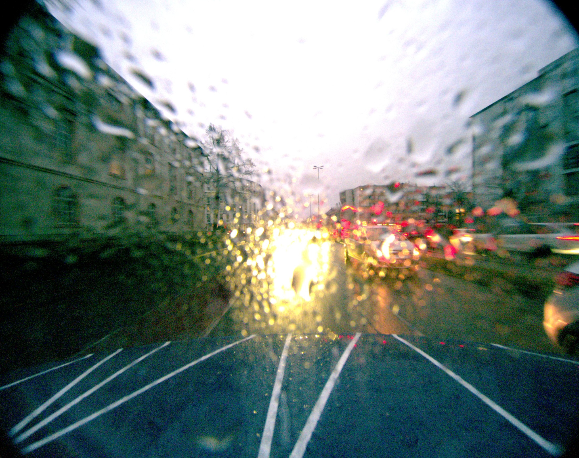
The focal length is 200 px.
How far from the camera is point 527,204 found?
966 inches

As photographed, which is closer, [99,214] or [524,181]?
[99,214]

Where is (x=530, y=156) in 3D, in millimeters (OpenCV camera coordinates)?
(28183, -8811, 23894)

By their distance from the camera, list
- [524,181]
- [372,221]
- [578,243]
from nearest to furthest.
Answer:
[578,243]
[524,181]
[372,221]

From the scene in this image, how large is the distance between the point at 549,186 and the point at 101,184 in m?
42.5

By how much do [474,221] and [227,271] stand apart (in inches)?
1521

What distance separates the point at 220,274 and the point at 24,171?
11413 millimetres

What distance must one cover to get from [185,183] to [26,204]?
15507mm

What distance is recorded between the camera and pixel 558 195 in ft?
71.5

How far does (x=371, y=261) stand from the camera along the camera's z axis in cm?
706

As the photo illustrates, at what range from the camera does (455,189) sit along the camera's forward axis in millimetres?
31259

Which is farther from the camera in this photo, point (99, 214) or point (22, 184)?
point (99, 214)

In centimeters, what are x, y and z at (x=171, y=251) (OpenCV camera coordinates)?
(-839, 139, 1430)

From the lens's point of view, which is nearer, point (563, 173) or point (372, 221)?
point (563, 173)

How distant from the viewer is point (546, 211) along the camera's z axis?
74.8ft

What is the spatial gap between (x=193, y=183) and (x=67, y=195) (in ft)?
49.8

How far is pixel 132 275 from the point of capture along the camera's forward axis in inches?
304

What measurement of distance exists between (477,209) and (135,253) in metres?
42.0

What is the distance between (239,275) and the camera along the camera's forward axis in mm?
7681

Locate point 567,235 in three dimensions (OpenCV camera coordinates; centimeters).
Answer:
(1064, 17, 781)

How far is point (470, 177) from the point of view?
34.9 meters

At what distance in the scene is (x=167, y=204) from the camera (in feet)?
69.1

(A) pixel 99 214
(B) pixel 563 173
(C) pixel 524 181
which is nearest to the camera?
(A) pixel 99 214
